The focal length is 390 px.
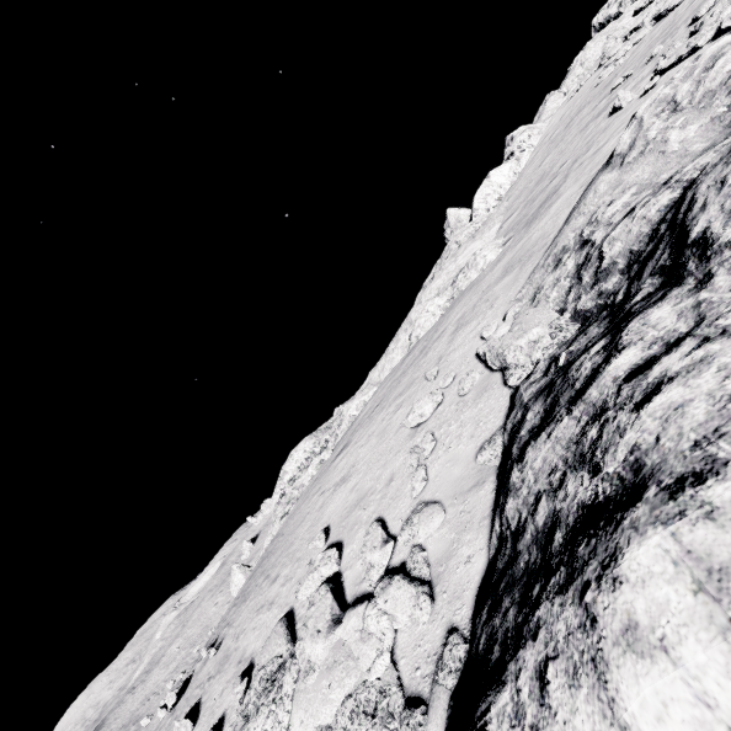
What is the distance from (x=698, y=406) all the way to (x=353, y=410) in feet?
56.8

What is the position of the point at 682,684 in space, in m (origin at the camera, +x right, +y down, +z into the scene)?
(1.56, 1.57, 1.93)

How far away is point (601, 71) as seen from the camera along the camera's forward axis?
24.4 meters

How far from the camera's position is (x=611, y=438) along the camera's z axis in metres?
3.33

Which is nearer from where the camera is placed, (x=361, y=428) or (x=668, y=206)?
(x=668, y=206)

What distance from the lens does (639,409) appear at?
10.4 feet

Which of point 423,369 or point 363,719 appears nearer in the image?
point 363,719

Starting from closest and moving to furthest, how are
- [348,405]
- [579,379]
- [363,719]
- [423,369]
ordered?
[579,379] → [363,719] → [423,369] → [348,405]

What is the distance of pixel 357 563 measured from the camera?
7.91 m

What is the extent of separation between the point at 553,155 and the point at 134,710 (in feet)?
276

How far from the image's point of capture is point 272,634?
8.26m

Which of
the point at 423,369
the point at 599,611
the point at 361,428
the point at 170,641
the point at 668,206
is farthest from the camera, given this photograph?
the point at 170,641

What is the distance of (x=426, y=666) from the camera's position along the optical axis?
5.07 meters

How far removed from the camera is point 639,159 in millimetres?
8001

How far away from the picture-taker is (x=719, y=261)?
12.0ft

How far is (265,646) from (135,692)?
82.2m

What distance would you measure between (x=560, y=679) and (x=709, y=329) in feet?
9.38

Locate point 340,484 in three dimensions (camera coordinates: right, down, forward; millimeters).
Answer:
(-769, 3676, 12191)

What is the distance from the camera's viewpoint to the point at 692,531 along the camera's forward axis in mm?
2184

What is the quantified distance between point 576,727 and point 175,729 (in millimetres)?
10949

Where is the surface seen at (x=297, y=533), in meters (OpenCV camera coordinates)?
(-2.18, 5.39, 12.63)

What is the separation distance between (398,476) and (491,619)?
4.90m
